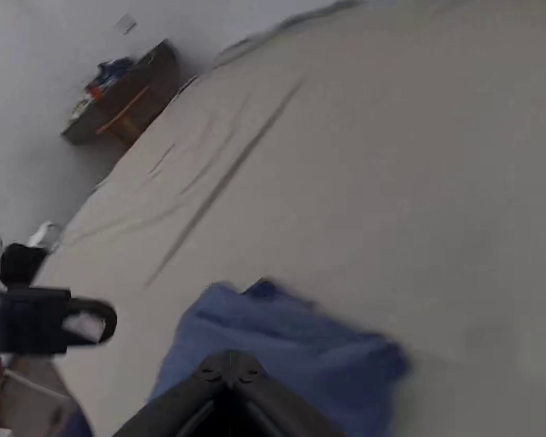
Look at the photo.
Which one's nearer, the surface at (290, 200) or the surface at (343, 206)?
Answer: surface at (343, 206)
Which one's nearer, the surface at (85, 25) or the surface at (427, 209)?
Answer: surface at (427, 209)
Which one's nearer, the surface at (58, 84) or the surface at (446, 304)?
Answer: surface at (446, 304)
Estimate, in the real 3D scene, the distance from the surface at (44, 112) to the surface at (343, 206). Report lengths in mm. No need to be exact. Digits only.
Answer: 2296
Range to the surface at (44, 112)? Report lengths in mm. No need to be exact. Digits only.
Answer: 1644
